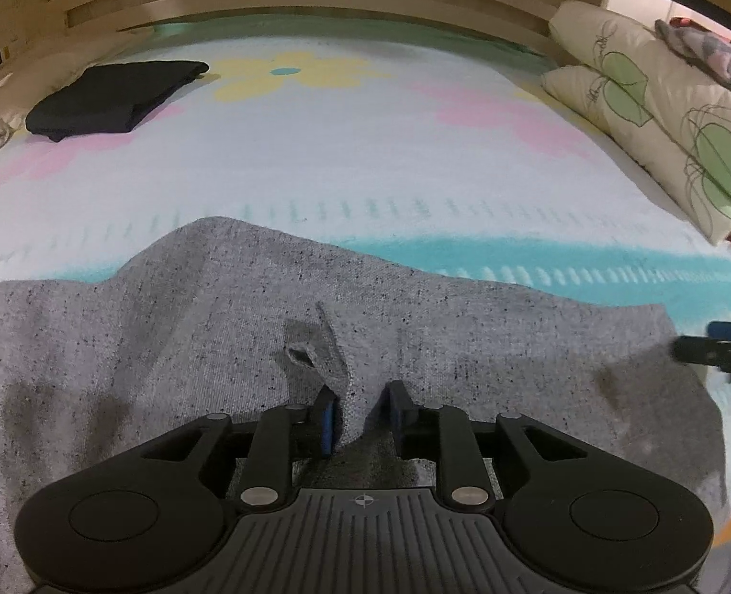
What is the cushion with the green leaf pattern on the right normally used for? Resting the head on
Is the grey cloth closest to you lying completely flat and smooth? No, the grey cloth is bunched up between your gripper's fingers.
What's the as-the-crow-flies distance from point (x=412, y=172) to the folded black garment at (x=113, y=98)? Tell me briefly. Looks like 369 millimetres.
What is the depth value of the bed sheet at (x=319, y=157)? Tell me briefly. Around 262 millimetres.
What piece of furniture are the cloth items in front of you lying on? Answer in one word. Bed
